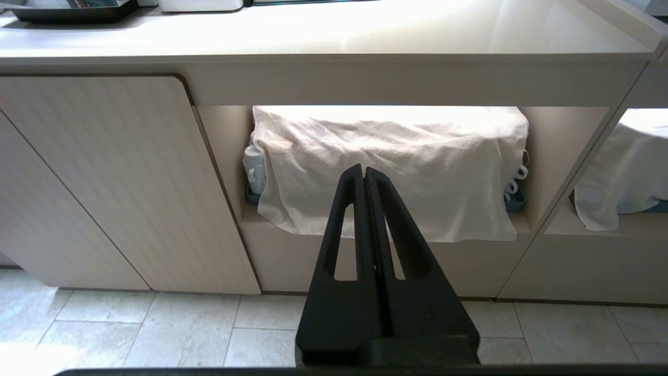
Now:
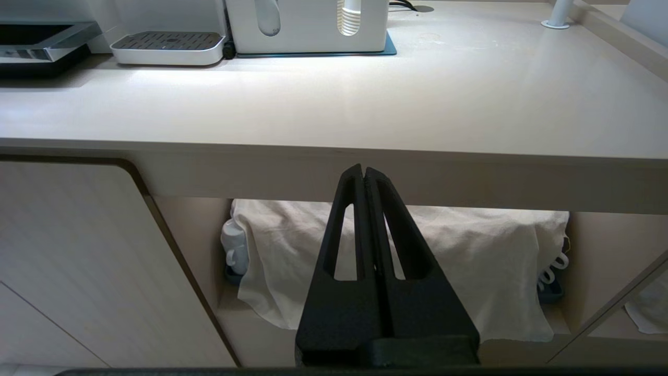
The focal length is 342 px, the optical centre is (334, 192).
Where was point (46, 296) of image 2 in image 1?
[105, 209]
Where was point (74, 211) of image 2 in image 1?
[137, 120]
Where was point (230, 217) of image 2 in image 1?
[251, 142]
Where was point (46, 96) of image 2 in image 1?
[113, 33]
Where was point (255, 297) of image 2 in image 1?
[272, 211]
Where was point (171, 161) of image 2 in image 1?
[213, 72]
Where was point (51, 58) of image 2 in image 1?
[117, 4]
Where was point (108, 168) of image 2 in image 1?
[166, 80]
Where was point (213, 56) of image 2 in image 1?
[236, 4]
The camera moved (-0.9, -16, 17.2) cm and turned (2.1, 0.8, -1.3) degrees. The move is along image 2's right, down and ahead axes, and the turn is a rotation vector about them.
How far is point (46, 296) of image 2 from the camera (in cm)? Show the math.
Same point in image 1: (105, 209)
Lens distortion: small
Without the rotation = (105, 209) rotated by (-2.1, -0.8, 1.3) degrees = (97, 216)
Disparity in y = 216 - 296 = -80 px
Pixels from centre = 216 - 192 = 24 px
Depth = (focal length · move down - pixels from centre · move ahead) / disparity = (342 · (-16) - 24 · 17.2) / (-80) = (-5472 - 412.8) / (-80) = -5884.8 / (-80) = 73.6 cm
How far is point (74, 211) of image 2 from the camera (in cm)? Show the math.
Same point in image 1: (137, 120)
Lens distortion: small
Without the rotation = (137, 120) rotated by (-2.1, -0.8, 1.3) degrees = (134, 128)
Disparity in y = 128 - 211 = -83 px
Pixels from centre = 128 - 192 = -64 px
Depth = (focal length · move down - pixels from centre · move ahead) / disparity = (342 · (-16) - (-64) · 17.2) / (-83) = (-5472 - (-1100.8)) / (-83) = -4371.2 / (-83) = 52.7 cm
